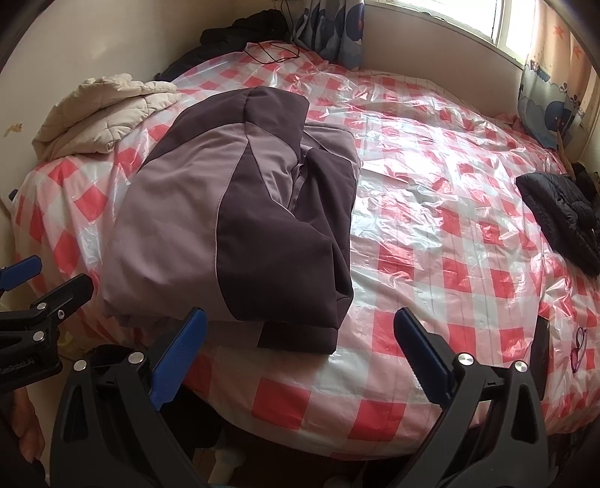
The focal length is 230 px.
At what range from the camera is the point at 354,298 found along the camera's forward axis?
277mm

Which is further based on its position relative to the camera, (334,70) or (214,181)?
(334,70)

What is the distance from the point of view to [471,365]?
57 millimetres

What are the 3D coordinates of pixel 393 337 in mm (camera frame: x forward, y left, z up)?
(243, -113, -110)

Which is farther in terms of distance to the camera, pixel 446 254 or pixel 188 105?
pixel 188 105

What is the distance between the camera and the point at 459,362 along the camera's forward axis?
0.060 meters

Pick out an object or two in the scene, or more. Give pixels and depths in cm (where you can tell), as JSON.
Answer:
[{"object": "folded purple jacket", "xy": [240, 218], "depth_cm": 15.6}, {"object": "black puffer jacket", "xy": [563, 218]}]

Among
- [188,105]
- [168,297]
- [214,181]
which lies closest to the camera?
[168,297]

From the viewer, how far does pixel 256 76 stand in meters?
0.658

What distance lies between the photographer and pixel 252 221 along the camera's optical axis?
0.155m

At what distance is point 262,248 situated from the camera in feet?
0.490

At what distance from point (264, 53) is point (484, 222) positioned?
91.3 cm

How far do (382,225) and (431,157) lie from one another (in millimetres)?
318

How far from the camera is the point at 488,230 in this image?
0.349 meters

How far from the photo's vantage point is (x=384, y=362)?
0.223 metres

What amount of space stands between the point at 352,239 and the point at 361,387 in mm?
206

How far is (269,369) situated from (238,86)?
0.811 m

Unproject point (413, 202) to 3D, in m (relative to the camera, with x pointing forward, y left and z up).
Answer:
(0.389, -0.214, 0.079)
